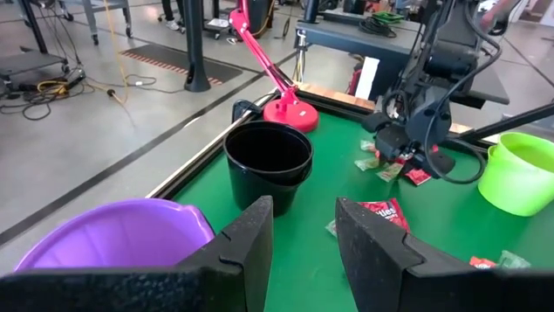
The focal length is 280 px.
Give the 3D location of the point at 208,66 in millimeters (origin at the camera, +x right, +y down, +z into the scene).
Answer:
(-800, -1033, 3296)

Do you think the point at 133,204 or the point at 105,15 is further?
the point at 105,15

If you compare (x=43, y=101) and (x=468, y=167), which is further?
(x=43, y=101)

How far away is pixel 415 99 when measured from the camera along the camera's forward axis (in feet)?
1.464

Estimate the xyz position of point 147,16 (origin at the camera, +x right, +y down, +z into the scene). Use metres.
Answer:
(-2.130, -2.305, 4.674)

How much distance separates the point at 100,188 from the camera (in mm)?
1631

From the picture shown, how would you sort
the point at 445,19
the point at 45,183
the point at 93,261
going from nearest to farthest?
the point at 93,261 < the point at 445,19 < the point at 45,183

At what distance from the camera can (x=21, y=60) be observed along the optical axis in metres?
2.573

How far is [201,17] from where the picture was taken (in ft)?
8.268

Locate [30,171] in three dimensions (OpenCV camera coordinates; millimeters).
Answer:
(-1474, 94, 1684)

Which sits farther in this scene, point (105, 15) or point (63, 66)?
point (105, 15)

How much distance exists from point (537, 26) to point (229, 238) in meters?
6.852

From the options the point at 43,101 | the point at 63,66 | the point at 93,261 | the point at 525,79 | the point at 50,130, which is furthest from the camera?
the point at 525,79

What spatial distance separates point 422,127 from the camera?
42.9 centimetres

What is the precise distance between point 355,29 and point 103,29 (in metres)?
3.995

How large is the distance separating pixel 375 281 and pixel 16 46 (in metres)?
3.967

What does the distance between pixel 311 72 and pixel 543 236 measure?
10.509ft

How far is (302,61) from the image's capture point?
1272 mm

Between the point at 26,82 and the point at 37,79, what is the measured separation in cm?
8.7

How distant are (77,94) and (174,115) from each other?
91.8cm

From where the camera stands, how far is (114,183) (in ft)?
5.469

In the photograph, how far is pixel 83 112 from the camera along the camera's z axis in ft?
7.403

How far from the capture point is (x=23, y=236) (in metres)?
1.332
